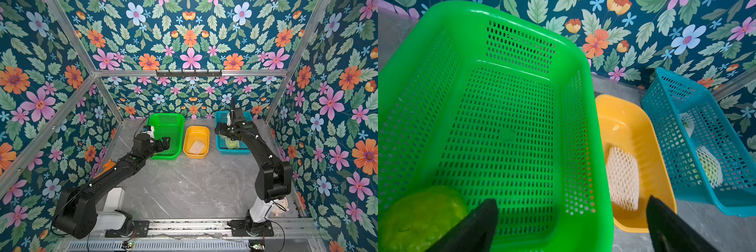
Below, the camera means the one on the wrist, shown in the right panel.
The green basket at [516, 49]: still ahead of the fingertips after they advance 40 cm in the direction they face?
No
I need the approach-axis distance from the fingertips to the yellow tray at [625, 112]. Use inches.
About 11.7 in
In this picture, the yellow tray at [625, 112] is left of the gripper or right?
Right
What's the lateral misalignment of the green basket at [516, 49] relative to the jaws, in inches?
Left 4.7 in
